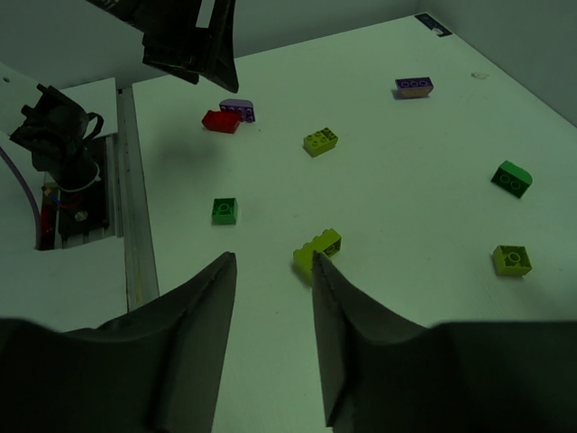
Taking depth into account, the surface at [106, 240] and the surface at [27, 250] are 115 mm apart.
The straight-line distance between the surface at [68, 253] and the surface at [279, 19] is 633 mm.
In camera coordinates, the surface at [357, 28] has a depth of 845 mm.
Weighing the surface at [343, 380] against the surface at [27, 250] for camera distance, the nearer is the surface at [343, 380].
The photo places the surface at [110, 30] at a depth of 683 mm.
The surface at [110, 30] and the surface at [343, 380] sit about 819 mm from each other.
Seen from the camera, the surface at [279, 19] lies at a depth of 769 mm.
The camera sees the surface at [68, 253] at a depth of 489 mm.
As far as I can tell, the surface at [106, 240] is 499 mm from the camera.
